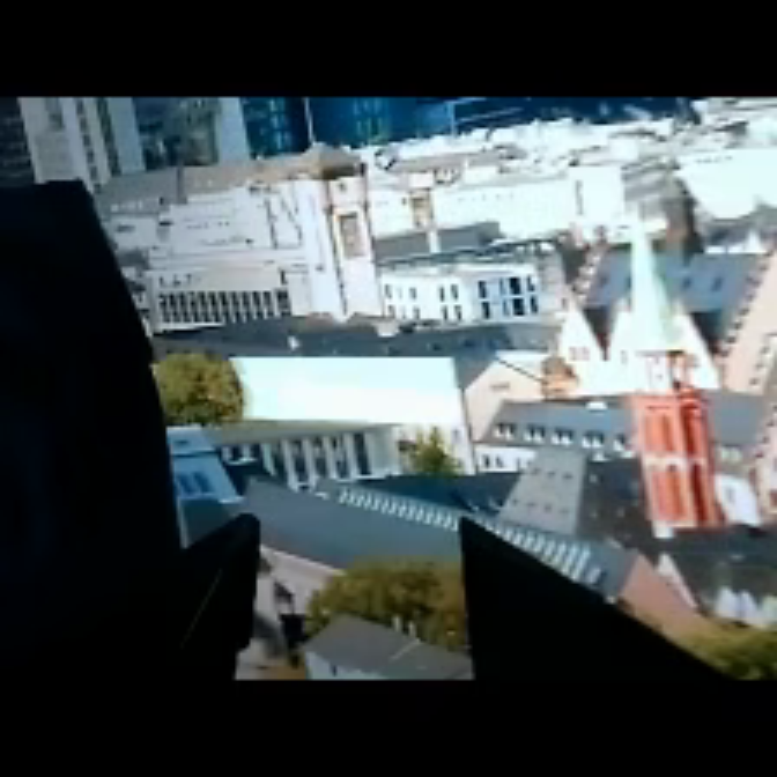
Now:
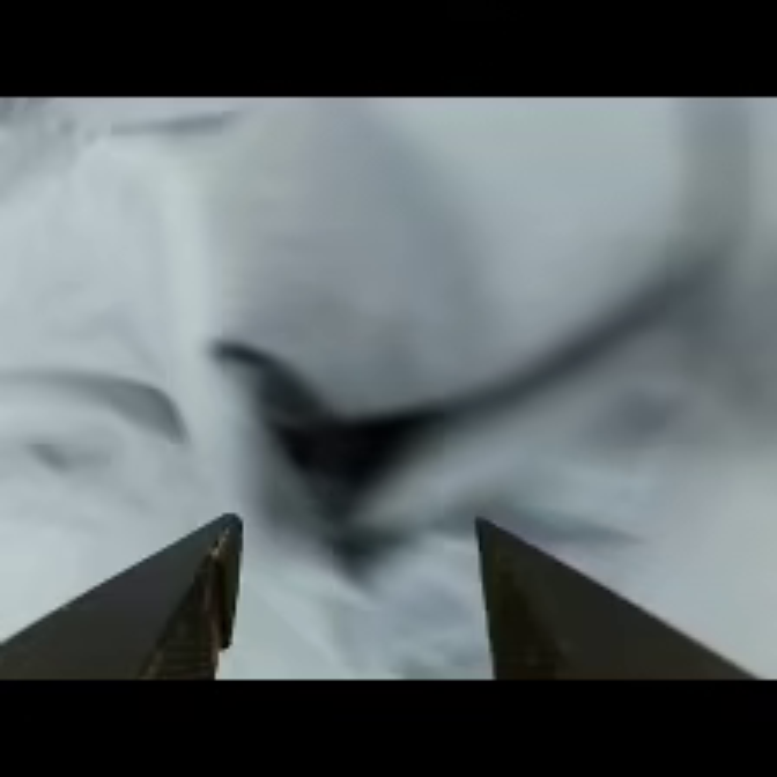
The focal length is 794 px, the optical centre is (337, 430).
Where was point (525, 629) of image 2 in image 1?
on the gripper
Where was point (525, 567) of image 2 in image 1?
on the gripper
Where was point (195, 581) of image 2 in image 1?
on the gripper
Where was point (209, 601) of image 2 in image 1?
on the gripper
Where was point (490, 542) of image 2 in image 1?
on the gripper
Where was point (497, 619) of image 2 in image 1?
on the gripper
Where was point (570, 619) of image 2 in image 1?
on the gripper
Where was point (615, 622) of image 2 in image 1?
on the gripper
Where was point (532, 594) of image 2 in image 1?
on the gripper
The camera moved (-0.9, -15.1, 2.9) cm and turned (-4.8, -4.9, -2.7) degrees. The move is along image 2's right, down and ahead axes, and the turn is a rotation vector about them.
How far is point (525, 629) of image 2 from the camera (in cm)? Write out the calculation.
Same point in image 1: it moves with the camera, so can't triangulate
Estimated depth ≈ 15.9 cm
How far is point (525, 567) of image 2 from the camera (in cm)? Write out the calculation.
Same point in image 1: it moves with the camera, so can't triangulate
Estimated depth ≈ 16.4 cm
